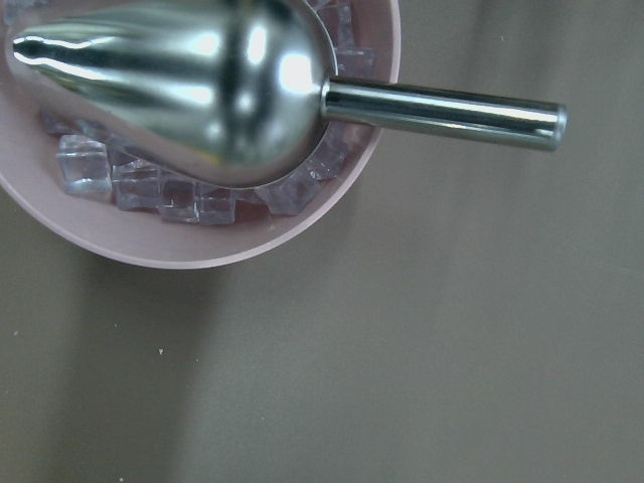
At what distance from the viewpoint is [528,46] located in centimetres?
29.9

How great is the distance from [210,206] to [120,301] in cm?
11.1

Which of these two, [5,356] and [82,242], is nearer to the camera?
[82,242]

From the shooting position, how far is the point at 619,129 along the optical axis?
305mm

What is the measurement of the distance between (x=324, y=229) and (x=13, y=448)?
26.7 cm

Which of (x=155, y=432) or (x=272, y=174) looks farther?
(x=155, y=432)

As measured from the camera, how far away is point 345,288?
1.034 ft

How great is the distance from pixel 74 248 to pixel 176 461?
0.164 m

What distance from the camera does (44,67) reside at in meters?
0.210

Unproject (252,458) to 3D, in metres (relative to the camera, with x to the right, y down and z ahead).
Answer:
(-0.050, 0.154, 0.328)

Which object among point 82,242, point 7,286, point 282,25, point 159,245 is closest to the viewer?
point 282,25

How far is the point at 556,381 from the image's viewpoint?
324mm

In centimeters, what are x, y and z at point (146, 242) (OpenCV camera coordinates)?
(-8.9, 0.1, 23.4)

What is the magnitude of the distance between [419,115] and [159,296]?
21.5 centimetres

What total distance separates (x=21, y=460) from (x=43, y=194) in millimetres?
220

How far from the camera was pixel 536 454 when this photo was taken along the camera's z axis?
0.330 meters

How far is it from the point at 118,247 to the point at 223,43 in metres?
0.104

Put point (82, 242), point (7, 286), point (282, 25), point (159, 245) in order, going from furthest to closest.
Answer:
point (7, 286), point (159, 245), point (82, 242), point (282, 25)

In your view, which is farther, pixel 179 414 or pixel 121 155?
pixel 179 414

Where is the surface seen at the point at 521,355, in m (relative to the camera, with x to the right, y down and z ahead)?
(0.137, 0.080, 0.322)

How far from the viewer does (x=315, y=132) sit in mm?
205

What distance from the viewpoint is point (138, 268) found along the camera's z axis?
312 mm

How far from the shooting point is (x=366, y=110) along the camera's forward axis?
19.3 centimetres
